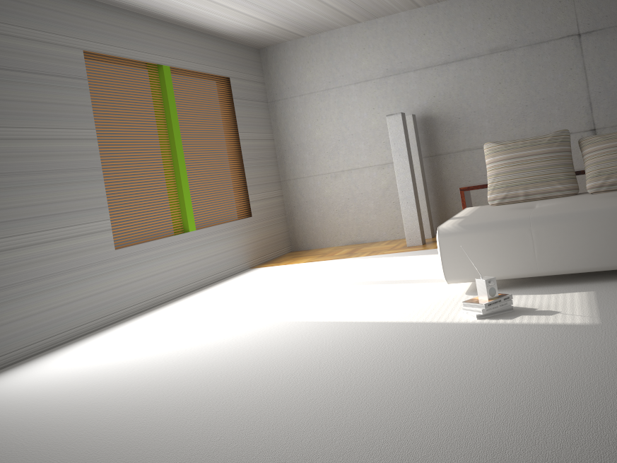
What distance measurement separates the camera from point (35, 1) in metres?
5.39

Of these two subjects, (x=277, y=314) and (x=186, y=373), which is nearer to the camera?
(x=186, y=373)

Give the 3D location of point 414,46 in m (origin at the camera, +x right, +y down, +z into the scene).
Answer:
(1.47, -2.57, 8.48)

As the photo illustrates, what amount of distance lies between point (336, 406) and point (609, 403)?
3.68 ft

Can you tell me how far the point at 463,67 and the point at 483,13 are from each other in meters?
0.75

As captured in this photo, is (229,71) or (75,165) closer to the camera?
(75,165)

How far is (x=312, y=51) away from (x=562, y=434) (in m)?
7.65

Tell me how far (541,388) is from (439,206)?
6.12m

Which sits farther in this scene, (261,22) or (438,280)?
(261,22)

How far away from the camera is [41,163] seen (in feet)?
17.4

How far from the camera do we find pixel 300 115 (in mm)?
9268

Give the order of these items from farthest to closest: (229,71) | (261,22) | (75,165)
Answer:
(229,71) > (261,22) > (75,165)

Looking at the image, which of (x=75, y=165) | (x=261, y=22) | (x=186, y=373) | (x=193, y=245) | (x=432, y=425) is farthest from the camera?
(x=261, y=22)

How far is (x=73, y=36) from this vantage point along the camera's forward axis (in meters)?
5.77

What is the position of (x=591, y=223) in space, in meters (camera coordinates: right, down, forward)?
(1.94, -0.05, 4.27)

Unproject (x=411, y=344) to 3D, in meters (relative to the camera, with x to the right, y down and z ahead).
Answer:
(0.59, 0.64, 3.63)

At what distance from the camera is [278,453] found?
249cm

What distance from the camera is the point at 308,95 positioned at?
30.1ft

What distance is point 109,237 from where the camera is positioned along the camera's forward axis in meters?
5.97

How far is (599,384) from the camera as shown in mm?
2618

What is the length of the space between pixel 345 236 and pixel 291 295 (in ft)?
11.5

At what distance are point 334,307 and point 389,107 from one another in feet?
14.7

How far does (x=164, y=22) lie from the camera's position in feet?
23.4
